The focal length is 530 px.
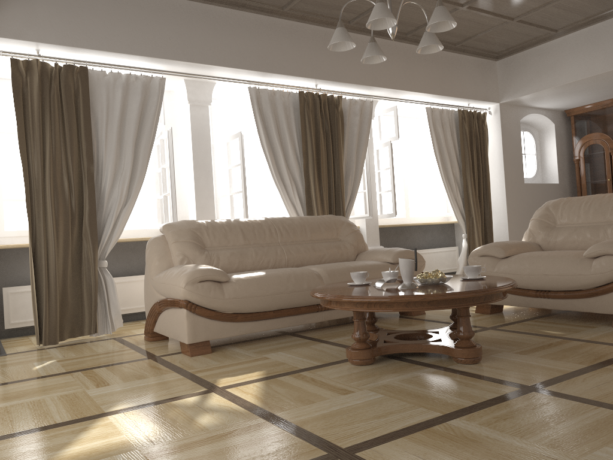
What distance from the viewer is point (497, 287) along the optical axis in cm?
264

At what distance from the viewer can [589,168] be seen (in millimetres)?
7459

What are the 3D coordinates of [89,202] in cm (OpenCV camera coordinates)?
(-174, -22, 426)

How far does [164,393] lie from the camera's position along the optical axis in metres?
2.52

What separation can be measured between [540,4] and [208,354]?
4.73m

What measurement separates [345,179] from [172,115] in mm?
1951

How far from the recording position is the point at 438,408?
2.06 metres

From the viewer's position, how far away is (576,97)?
6946 millimetres

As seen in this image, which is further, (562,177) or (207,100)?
(562,177)

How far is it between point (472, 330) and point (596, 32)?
15.6ft

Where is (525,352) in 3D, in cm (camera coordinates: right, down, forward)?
(119, 66, 288)

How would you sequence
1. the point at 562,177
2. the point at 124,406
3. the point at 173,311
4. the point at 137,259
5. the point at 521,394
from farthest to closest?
the point at 562,177, the point at 137,259, the point at 173,311, the point at 124,406, the point at 521,394

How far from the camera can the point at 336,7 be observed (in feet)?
16.8

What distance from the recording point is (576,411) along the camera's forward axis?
1941 mm

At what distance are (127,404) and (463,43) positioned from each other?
18.4 ft

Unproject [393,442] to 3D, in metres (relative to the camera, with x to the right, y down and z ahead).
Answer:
(0.29, 0.70, 1.76)

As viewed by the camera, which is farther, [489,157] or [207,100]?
[489,157]

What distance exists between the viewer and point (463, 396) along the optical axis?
2200 millimetres

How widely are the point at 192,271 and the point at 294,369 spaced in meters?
0.99

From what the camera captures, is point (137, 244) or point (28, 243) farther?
point (137, 244)

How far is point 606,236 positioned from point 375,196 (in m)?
2.92

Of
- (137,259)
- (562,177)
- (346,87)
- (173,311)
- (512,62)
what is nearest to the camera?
(173,311)

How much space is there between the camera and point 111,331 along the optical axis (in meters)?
4.35
